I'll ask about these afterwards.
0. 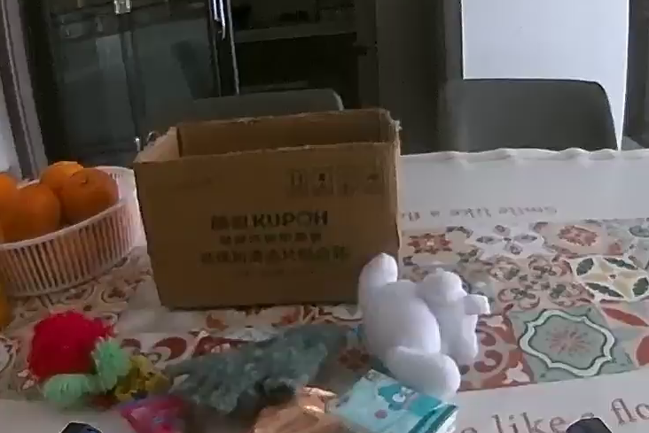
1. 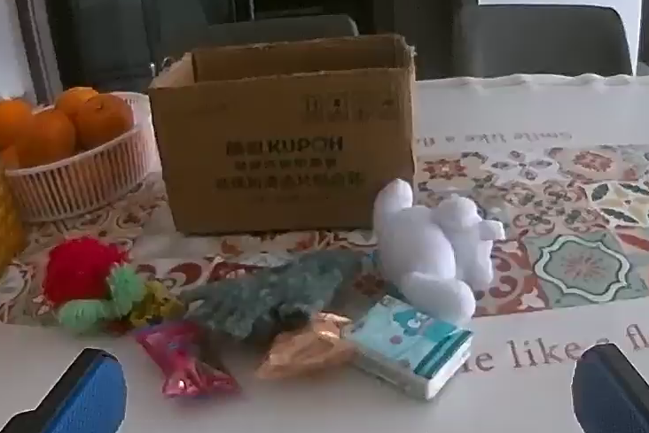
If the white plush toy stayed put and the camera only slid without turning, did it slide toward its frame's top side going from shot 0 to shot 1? No.
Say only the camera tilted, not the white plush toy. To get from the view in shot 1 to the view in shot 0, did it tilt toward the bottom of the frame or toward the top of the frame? Toward the top of the frame.
